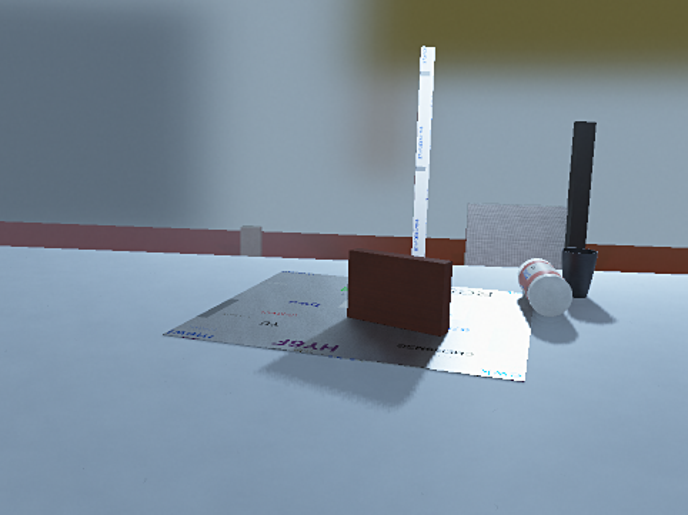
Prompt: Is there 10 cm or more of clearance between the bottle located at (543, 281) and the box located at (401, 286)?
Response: yes

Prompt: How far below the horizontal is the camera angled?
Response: 11°

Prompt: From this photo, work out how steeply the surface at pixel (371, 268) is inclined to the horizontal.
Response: 90°

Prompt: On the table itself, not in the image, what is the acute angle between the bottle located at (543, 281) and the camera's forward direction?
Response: 6°

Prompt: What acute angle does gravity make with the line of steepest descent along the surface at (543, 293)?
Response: 0°

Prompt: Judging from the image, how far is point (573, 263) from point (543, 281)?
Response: 14 cm

